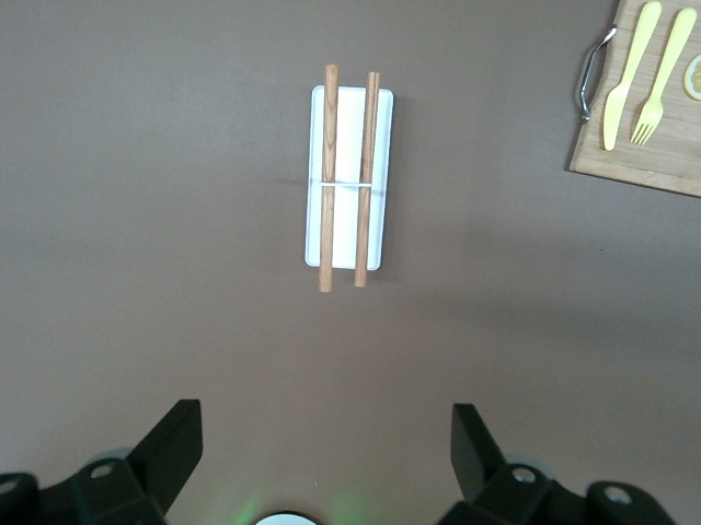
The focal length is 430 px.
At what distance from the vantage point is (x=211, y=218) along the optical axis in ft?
1.97

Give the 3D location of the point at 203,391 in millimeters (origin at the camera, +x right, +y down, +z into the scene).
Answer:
(-236, 194, 661)

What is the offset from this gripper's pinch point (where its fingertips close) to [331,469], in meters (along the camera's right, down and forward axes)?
(-0.026, 0.267, 0.521)

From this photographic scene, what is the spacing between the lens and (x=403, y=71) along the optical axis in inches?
21.67

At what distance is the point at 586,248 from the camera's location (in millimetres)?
593

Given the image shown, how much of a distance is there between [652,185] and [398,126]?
0.35 m

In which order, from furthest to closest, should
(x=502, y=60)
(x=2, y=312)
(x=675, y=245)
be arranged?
(x=2, y=312)
(x=675, y=245)
(x=502, y=60)

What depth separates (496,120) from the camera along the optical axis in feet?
1.84

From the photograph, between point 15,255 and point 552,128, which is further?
point 15,255

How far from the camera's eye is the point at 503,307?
61.6 cm

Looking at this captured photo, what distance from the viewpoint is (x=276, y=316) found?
630mm

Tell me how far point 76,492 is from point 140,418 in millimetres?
669

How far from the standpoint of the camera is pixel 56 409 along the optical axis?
0.68 metres

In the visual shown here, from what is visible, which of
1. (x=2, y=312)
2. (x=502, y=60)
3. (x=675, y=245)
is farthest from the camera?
(x=2, y=312)

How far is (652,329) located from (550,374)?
0.520 ft

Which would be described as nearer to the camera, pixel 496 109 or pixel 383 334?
pixel 496 109

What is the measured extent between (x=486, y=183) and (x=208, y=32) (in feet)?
1.37

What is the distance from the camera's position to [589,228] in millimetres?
586

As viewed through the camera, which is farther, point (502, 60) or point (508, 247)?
point (508, 247)

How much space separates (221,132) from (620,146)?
52.7 cm

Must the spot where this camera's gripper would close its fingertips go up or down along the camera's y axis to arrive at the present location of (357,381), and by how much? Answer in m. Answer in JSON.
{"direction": "down", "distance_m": 0.112}

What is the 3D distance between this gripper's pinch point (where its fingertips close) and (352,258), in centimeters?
43.1

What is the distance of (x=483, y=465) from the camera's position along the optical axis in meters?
0.11

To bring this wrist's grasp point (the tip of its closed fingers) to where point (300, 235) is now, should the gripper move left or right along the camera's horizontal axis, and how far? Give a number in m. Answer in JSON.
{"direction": "left", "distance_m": 0.065}

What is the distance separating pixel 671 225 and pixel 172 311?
72.4cm

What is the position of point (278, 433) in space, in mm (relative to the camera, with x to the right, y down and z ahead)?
(-120, 265, 674)

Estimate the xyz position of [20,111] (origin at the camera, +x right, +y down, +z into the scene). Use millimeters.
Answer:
(-456, -214, 576)
